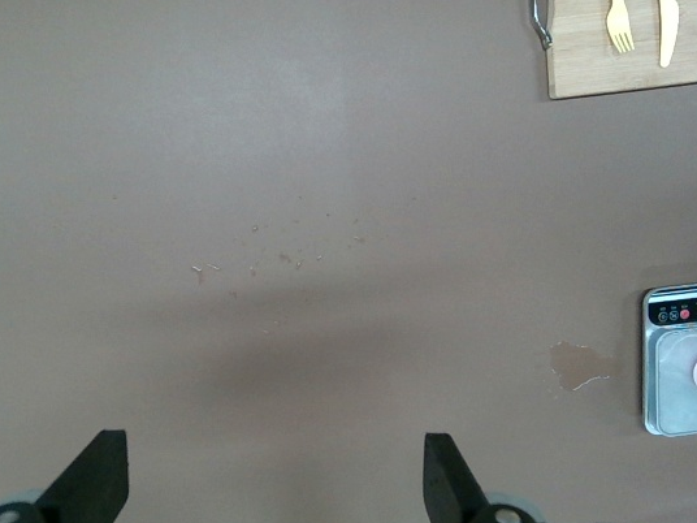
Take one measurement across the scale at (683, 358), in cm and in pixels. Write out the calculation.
Actual span ≈ 20.2 cm
Opposite edges: (682, 285), (682, 435)
Span in the image = 435 − 285 = 150 px
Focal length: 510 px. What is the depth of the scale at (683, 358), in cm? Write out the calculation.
Depth = focal length × actual span / span in the image = 510 × 20.2 / 150 = 68.7 cm
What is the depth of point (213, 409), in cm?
65.7
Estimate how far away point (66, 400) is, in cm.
64.6
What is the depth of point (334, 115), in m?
0.605
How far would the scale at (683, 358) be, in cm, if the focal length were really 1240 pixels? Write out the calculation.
Depth = focal length × actual span / span in the image = 1240 × 20.2 / 150 = 167.0 cm
